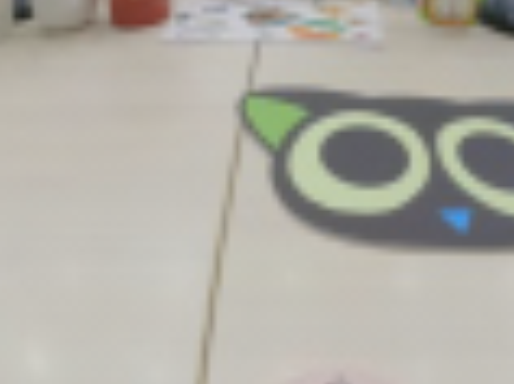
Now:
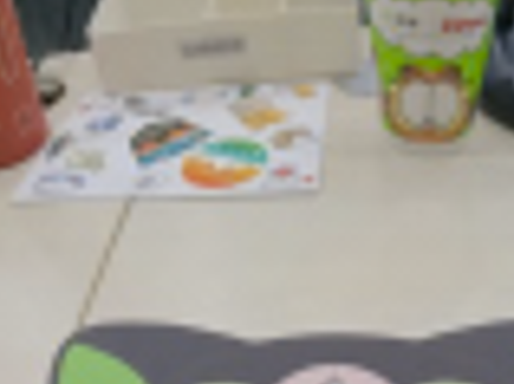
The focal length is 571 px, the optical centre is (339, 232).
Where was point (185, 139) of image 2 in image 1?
[284, 17]
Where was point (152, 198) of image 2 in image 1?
[274, 43]
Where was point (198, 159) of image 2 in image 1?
[299, 26]
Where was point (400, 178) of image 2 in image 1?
[434, 45]
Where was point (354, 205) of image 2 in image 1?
[410, 52]
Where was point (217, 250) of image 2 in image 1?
[330, 65]
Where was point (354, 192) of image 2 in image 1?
[408, 47]
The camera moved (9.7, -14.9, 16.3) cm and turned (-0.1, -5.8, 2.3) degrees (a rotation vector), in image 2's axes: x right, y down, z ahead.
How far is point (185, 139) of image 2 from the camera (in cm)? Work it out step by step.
In image 1: (284, 17)
Lens distortion: too large to triangulate
Estimated depth: about 37.9 cm
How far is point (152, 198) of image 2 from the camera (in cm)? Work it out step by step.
In image 1: (274, 43)
Lens distortion: too large to triangulate
Estimated depth: about 33.1 cm
